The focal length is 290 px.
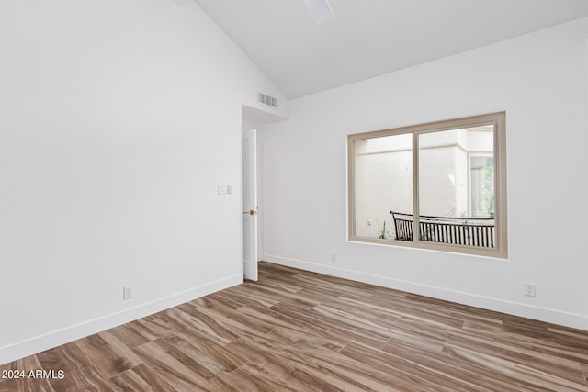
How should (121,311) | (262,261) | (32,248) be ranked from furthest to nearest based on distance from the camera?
(262,261), (121,311), (32,248)

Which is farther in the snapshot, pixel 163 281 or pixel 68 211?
pixel 163 281

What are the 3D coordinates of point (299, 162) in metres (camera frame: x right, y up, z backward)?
(0.08, 0.54, -4.55)

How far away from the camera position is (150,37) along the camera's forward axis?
9.55 ft

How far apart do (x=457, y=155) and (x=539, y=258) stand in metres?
1.30

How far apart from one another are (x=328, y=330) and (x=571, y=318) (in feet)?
6.98

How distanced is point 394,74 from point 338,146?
1.14 metres

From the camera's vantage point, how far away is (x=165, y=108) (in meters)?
3.04

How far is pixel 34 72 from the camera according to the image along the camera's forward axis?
220 cm

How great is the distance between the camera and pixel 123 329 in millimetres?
2566

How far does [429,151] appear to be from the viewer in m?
3.52

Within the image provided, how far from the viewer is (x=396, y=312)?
9.43ft

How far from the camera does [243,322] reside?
268 cm

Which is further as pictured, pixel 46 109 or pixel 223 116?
pixel 223 116

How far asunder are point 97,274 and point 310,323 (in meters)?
1.93

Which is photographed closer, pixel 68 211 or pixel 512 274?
pixel 68 211

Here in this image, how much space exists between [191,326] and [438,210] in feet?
9.79

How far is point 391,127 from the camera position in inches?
143

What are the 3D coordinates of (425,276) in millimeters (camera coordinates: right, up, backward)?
(1522, -933, -3334)

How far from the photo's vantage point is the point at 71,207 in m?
2.37

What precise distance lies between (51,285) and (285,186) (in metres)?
3.15

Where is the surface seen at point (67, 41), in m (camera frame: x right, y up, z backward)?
(-1.85, 1.26, -2.36)

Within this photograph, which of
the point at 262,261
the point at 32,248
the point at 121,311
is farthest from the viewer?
the point at 262,261
